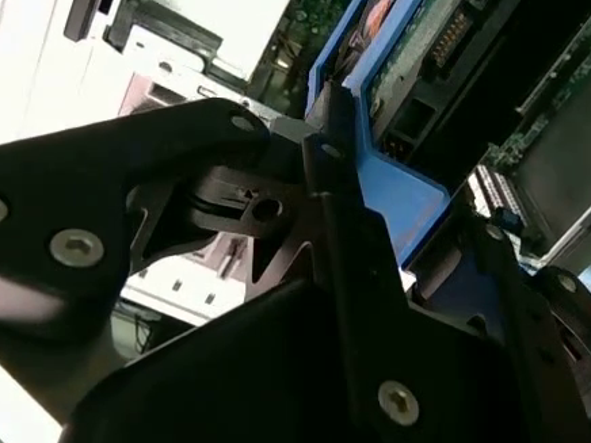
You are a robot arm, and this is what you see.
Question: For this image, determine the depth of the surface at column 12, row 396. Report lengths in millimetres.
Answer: About 67 mm

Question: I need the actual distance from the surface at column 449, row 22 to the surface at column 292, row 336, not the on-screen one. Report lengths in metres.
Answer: About 0.085 m

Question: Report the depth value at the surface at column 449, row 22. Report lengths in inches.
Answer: About 4.7 in

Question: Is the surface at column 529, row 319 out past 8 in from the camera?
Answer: No

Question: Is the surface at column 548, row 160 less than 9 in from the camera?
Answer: No

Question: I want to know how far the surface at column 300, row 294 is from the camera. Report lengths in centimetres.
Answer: About 8.2 cm

